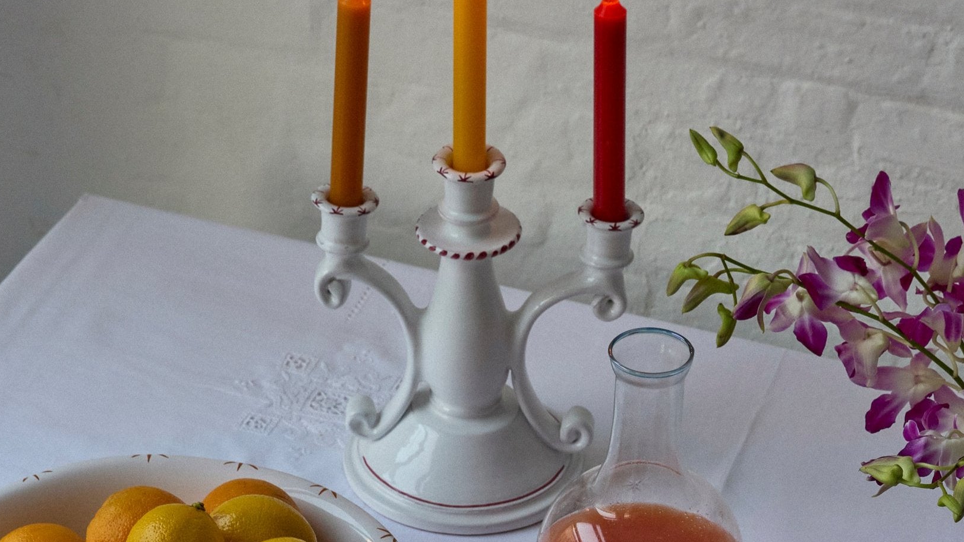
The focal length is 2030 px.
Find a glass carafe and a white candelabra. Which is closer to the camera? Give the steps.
Glass carafe: at (639, 538), depth: about 130.5 cm
White candelabra: at (467, 364), depth: about 146.3 cm
Comparison: 130.5 < 146.3
Closer: glass carafe
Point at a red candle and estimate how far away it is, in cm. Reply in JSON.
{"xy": [610, 101], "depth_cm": 134.2}
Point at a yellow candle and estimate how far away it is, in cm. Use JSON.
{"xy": [469, 49], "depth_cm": 134.4}
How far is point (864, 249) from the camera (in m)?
1.28
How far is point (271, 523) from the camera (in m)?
1.25
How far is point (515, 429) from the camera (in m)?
1.50
